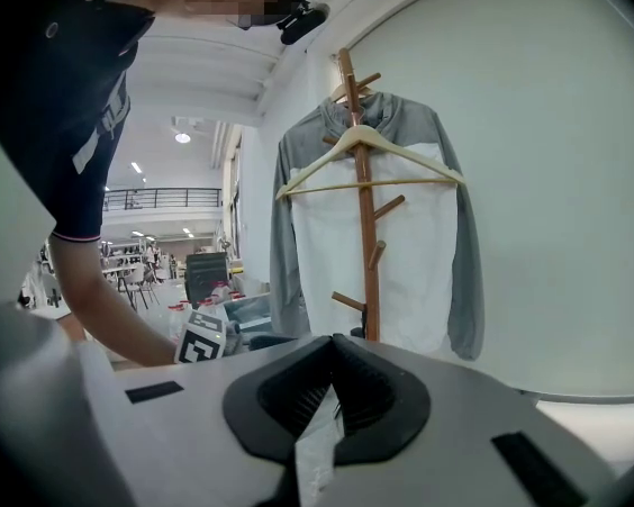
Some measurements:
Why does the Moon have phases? As it orbits Earth, we see different portions of its sunlit half.
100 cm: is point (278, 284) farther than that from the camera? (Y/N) N
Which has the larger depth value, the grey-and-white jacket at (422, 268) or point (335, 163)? point (335, 163)
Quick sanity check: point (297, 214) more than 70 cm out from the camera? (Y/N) N
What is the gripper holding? Apparently nothing; whitish material shows between its jaws.
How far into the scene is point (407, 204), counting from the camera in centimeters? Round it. 35 cm
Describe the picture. A wrist-style camera view shows a gripper facing a wooden coat rack with a hanger and a grey-and-white garment, while a person in dark clothing reaches in on the left of a bright, open workspace.
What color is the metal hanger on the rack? It's wooden, not metal; light brown.
